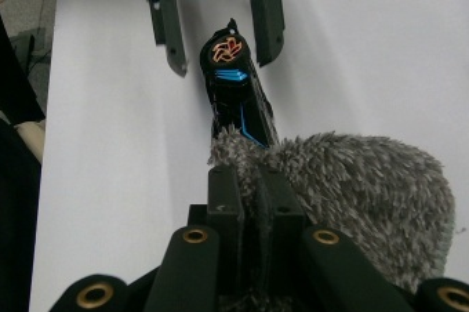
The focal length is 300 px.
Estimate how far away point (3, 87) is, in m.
0.456
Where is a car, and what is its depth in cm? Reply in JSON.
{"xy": [233, 89], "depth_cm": 14.4}
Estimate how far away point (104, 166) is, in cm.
20.6
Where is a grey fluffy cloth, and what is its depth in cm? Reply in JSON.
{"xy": [360, 200], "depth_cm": 10.3}
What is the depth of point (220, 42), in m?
0.155
